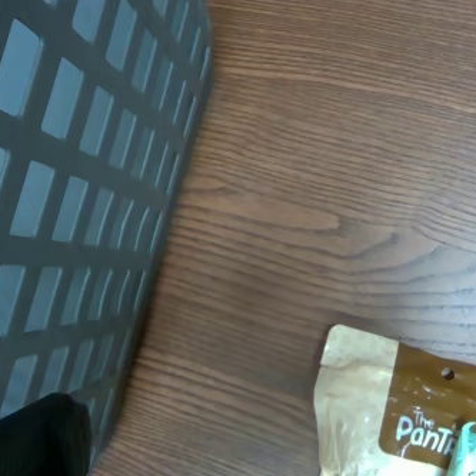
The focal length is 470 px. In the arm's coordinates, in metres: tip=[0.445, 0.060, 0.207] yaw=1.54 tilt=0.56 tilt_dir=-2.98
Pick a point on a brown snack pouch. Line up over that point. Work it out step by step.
Brown snack pouch: pixel (399, 395)
Going straight down, the gripper lands at: (341, 341)
Offset right in the picture ≈ 0.034 m
Offset up in the picture ≈ -0.030 m
Picture right, in the arm's axes = (cos(yaw), sin(yaw)) = (cos(1.54), sin(1.54)) = (0.031, 1.000)
Picture up, in the arm's axes = (-sin(yaw), cos(yaw)) = (-1.000, 0.031)
Move = offset right * picture right + offset up * picture up = 0.034 * (0.031, 1.000) + (-0.030) * (-1.000, 0.031) = (0.031, 0.033) m
Target = tip + move = (0.445, 0.060) + (0.031, 0.033) = (0.476, 0.093) m
Length of the move = sqrt(0.031^2 + 0.033^2) = 0.045 m
Lined up before the move (within 0.02 m)? 0.045 >= 0.02, so no
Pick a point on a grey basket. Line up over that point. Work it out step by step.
Grey basket: pixel (27, 100)
Going straight down, the gripper lands at: (341, 341)
Offset right in the picture ≈ -0.091 m
Offset up in the picture ≈ 0.085 m
Picture right, in the arm's axes = (cos(yaw), sin(yaw)) = (cos(1.54), sin(1.54)) = (0.031, 1.000)
Picture up, in the arm's axes = (-sin(yaw), cos(yaw)) = (-1.000, 0.031)
Move = offset right * picture right + offset up * picture up = -0.091 * (0.031, 1.000) + 0.085 * (-1.000, 0.031) = (-0.088, -0.088) m
Target = tip + move = (0.445, 0.060) + (-0.088, -0.088) = (0.357, -0.028) m
Length of the move = sqrt((-0.088)^2 + (-0.088)^2) = 0.124 m
Lined up before the move (within 0.02 m)? 0.124 >= 0.02, so no
